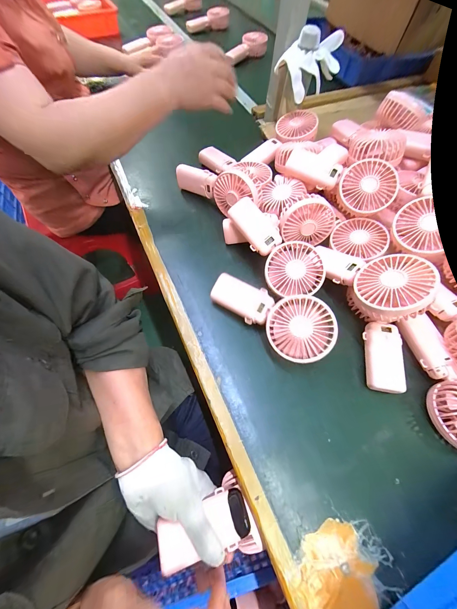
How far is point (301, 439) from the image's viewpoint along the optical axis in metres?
0.299

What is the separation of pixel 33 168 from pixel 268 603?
1245mm

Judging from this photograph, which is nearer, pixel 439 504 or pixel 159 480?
pixel 159 480

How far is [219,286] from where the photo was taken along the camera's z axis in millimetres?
364

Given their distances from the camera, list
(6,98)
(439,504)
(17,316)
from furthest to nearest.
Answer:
(6,98) > (439,504) > (17,316)

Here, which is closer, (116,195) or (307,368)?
(307,368)

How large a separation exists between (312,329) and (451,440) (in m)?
0.208

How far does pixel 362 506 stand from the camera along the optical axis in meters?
0.270

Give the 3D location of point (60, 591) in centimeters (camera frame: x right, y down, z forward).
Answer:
(-13.1, 22.4, 18.6)

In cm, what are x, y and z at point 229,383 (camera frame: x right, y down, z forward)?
(0.2, 10.7, 32.6)

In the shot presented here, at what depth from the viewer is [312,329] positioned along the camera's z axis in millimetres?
306

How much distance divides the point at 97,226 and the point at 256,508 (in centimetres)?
78.9

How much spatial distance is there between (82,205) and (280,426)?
73.9 centimetres

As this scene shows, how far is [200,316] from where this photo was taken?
0.367 meters

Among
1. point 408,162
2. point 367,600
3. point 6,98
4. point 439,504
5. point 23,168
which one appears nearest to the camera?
point 367,600

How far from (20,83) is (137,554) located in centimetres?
67.4

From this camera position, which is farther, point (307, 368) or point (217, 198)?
point (217, 198)

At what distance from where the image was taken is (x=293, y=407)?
0.316 m

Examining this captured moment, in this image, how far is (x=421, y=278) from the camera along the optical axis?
0.928 feet

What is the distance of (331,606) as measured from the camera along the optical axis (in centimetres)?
23.2

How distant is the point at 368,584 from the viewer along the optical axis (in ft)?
0.785

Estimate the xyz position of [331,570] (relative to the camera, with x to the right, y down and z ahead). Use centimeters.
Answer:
(10.5, 27.2, 24.4)

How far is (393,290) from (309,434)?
0.680ft
